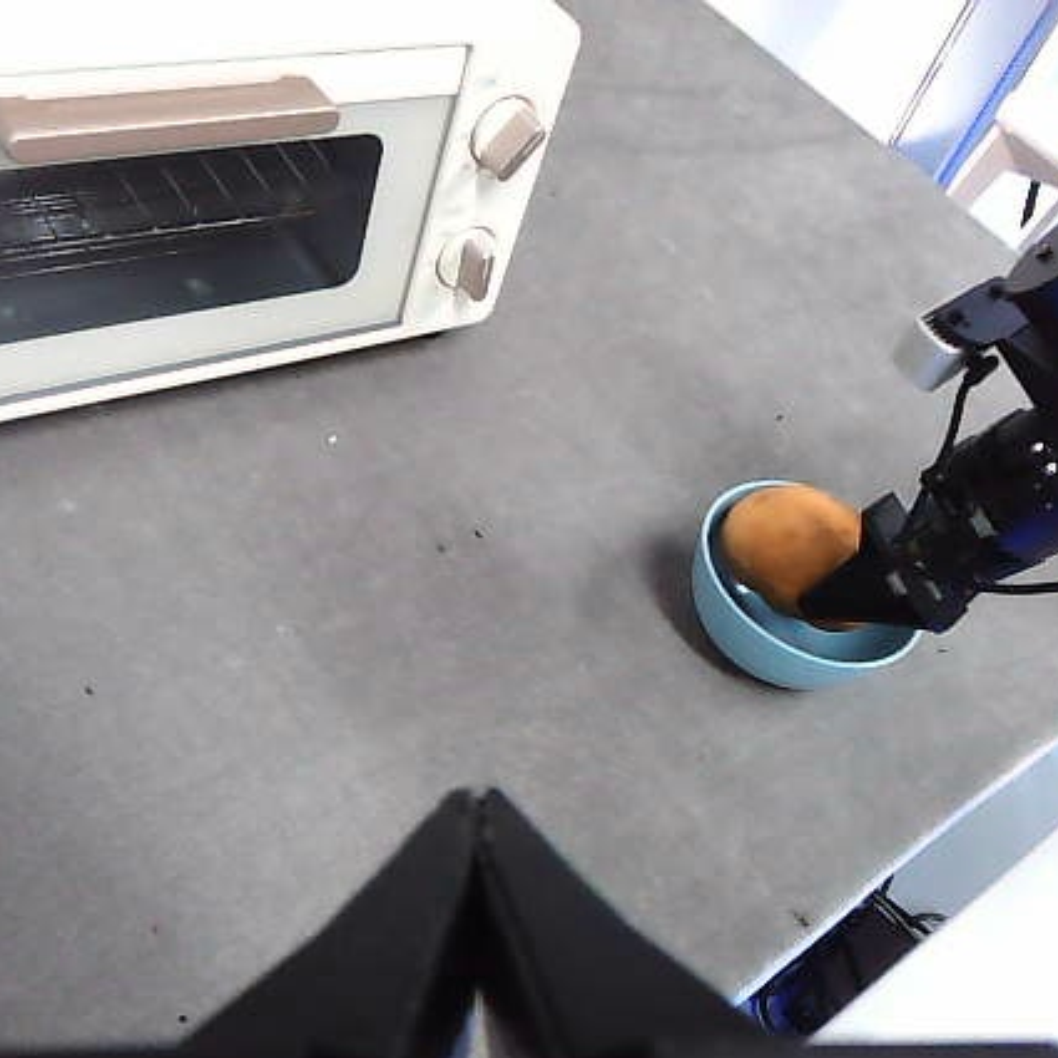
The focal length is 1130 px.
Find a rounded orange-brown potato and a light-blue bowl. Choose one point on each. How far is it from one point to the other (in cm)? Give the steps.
Rounded orange-brown potato: pixel (790, 533), depth ≈ 55.4 cm
Light-blue bowl: pixel (780, 648), depth ≈ 55.0 cm
Offset in the image plane ≈ 5.6 cm
Depth offset = 55.4 − 55.0 = 0.4 cm
Straight-line distance = √(offset in the image plane² + depth offset²) = √(5.6² + 0.4²) = 5.6 cm
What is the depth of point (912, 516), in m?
0.519
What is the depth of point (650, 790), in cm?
53.1
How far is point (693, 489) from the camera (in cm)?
66.2
